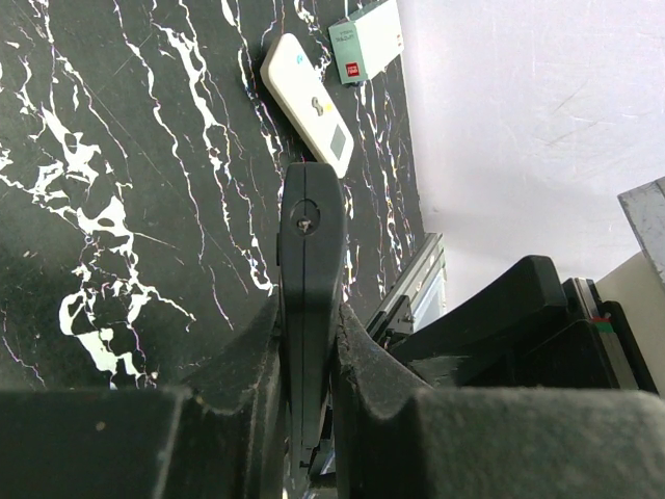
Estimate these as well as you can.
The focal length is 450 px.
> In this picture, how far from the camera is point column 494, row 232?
Point column 494, row 232 sits about 73.3 centimetres away.
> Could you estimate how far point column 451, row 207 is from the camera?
Estimated at 74.8 centimetres.
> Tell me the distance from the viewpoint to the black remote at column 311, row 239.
Approximately 8.9 centimetres.
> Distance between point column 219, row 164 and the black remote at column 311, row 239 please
23.7 centimetres
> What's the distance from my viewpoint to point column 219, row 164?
Somewhere near 30.7 centimetres.
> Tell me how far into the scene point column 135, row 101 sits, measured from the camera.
Maybe 24.7 centimetres.
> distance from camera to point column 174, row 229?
Roughly 27.3 centimetres from the viewpoint.
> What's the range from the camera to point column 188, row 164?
Around 28.2 centimetres.
